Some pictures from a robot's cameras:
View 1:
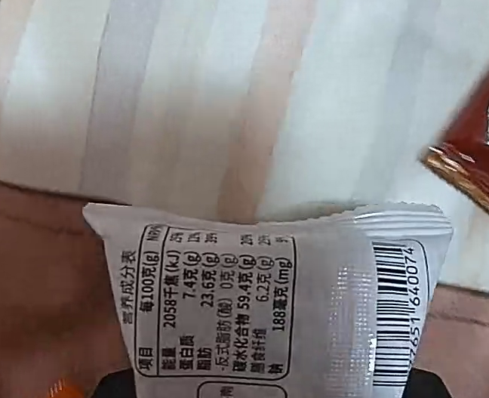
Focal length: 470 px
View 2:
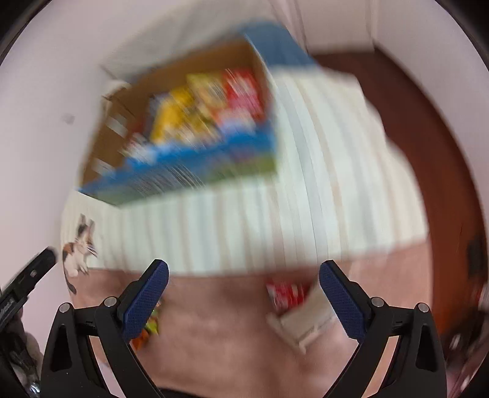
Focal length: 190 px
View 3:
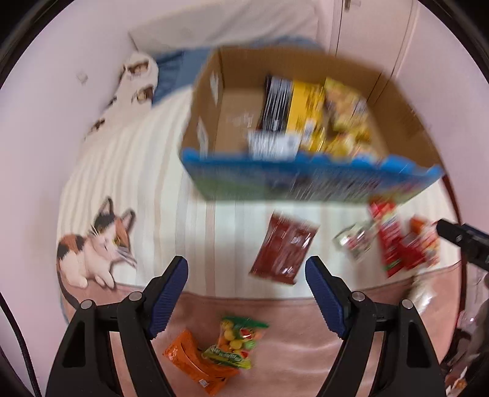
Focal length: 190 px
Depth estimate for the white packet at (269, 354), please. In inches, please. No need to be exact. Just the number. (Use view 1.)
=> 3
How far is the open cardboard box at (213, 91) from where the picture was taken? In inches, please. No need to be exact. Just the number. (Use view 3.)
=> 10
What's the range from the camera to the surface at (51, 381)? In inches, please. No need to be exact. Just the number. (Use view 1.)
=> 5
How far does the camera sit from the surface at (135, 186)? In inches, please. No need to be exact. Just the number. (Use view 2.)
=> 10
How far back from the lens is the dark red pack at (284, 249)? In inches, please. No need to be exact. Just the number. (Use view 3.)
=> 9
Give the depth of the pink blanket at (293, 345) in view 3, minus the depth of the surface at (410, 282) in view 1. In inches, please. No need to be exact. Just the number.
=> 4
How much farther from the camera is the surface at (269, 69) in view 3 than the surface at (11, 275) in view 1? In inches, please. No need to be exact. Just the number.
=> 6
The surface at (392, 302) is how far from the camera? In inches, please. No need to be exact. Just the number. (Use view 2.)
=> 7
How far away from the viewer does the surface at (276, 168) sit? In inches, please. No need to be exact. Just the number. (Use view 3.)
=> 6
